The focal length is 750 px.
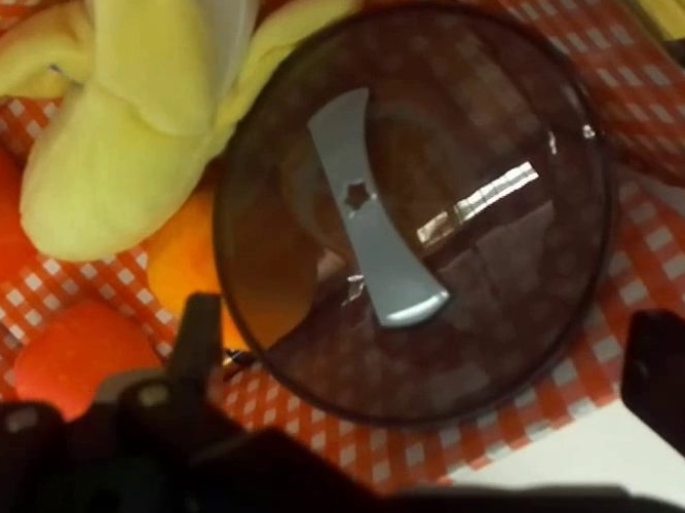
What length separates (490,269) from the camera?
182 mm

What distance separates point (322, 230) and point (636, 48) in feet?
0.301

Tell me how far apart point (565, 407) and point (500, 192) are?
2.03 inches

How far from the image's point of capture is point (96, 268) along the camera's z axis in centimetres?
27.6

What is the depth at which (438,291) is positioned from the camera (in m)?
0.180

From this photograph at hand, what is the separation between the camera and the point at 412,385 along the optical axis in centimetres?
18.9

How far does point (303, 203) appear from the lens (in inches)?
8.33

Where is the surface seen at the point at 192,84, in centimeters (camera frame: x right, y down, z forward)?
(-4.0, -4.6, 19.5)

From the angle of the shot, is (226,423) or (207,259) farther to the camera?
(207,259)

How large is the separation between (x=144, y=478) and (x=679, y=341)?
0.098 meters

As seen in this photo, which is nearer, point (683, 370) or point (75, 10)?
point (683, 370)

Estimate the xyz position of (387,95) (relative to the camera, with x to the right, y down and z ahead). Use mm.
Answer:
(12, -43, 199)

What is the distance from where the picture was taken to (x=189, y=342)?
0.132 metres

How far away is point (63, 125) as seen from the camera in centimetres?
21.2

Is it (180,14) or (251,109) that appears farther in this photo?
(251,109)

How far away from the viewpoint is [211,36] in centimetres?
19.4

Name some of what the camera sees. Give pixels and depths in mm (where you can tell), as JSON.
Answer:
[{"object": "orange", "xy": [180, 261], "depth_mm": 231}, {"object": "see-through brown lid", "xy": [416, 168]}, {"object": "half-peeled toy banana", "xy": [108, 168], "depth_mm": 208}]

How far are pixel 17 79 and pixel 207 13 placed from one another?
5.9cm
